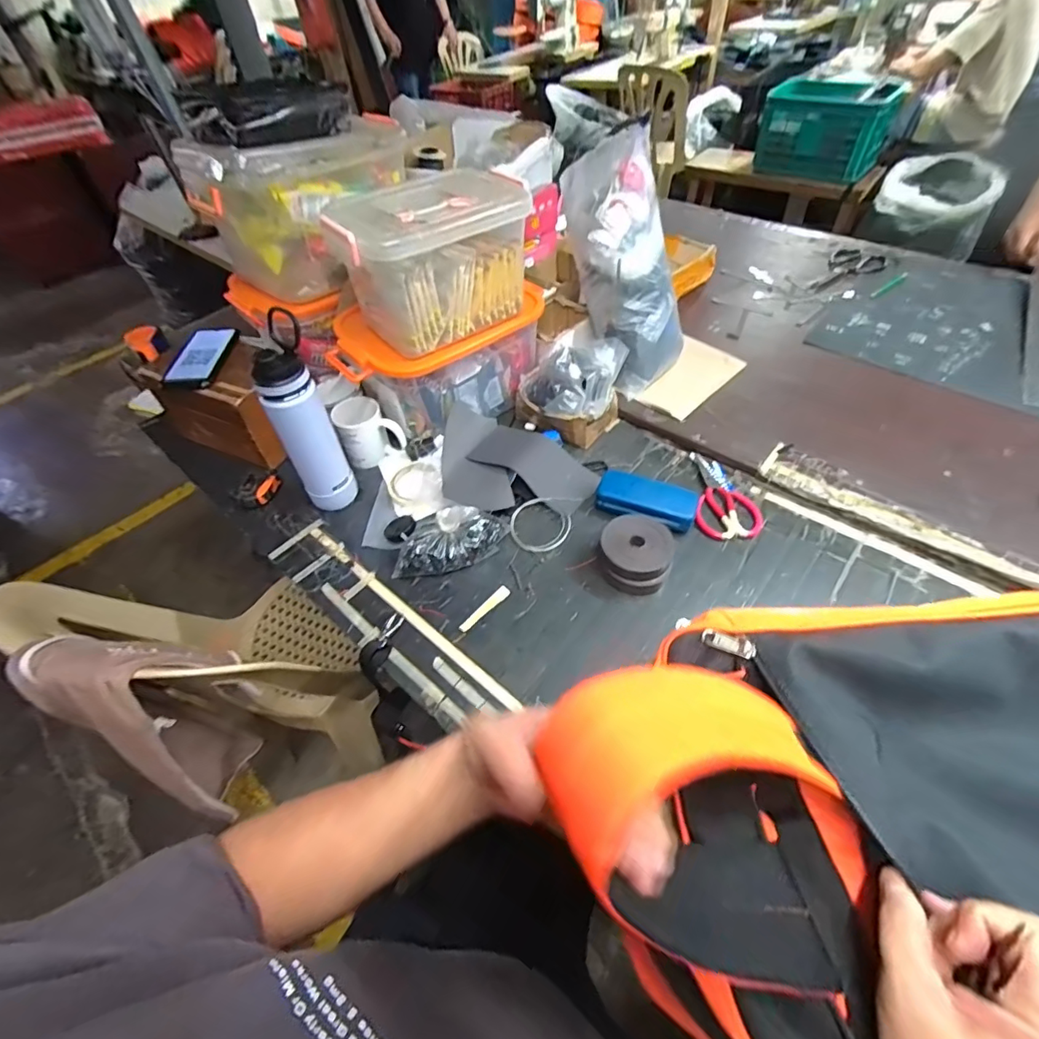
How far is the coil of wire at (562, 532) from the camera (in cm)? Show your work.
Opposite edges: (508, 525), (572, 525)
True size across the view ≈ 10.0 cm
Size in pixels = 572 − 508 = 64 px
Focal length ≈ 490 px
Distance = focal length × true size / size in pixels = 490 × 10.0 / 64 = 76.6 cm
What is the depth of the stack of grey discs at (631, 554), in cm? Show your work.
Opposite edges: (636, 514), (636, 594)
True size across the view ≈ 11.2 cm
Size in pixels = 594 − 514 = 80 px
Distance = focal length × true size / size in pixels = 490 × 11.2 / 80 = 68.6 cm
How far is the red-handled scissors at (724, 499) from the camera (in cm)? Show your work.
Opposite edges: (689, 456), (760, 532)
True size across the view ≈ 16.8 cm
Size in pixels = √((760 − 689)² + (532 − 456)²) = 104 px
Distance = focal length × true size / size in pixels = 490 × 16.8 / 104 = 79.2 cm
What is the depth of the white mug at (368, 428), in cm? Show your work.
Opposite edges: (338, 403), (379, 465)
True size across the view ≈ 13.1 cm
Size in pixels = √((379 − 338)² + (465 − 403)²) = 74 px
Distance = focal length × true size / size in pixels = 490 × 13.1 / 74 = 86.7 cm
